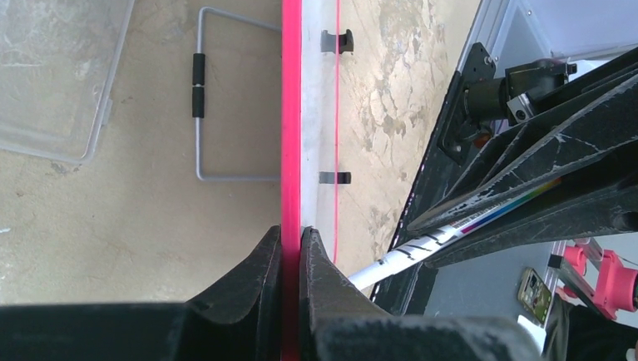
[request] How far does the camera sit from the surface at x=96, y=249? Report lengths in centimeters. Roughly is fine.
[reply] 27
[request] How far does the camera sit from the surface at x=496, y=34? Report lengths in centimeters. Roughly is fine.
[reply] 62
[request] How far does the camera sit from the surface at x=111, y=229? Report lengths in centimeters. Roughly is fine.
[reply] 28
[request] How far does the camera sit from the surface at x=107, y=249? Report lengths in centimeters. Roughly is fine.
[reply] 28
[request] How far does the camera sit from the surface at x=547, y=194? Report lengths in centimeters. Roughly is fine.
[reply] 15
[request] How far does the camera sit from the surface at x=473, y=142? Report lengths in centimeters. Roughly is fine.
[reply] 59
